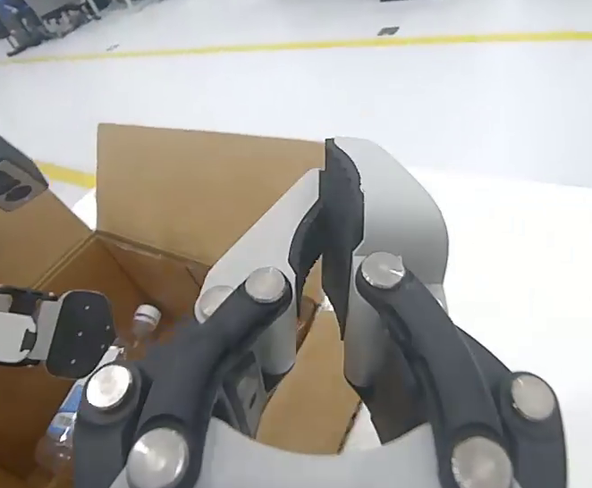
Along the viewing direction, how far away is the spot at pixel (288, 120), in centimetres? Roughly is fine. About 199 cm.
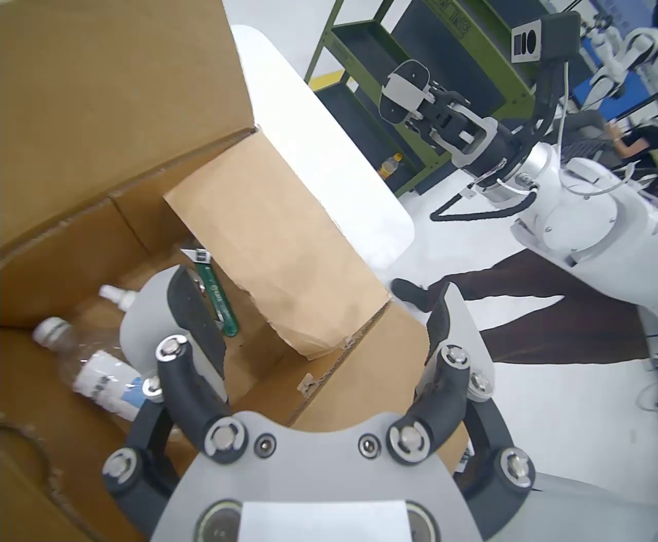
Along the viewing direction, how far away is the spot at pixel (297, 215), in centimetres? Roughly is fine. About 25 cm.
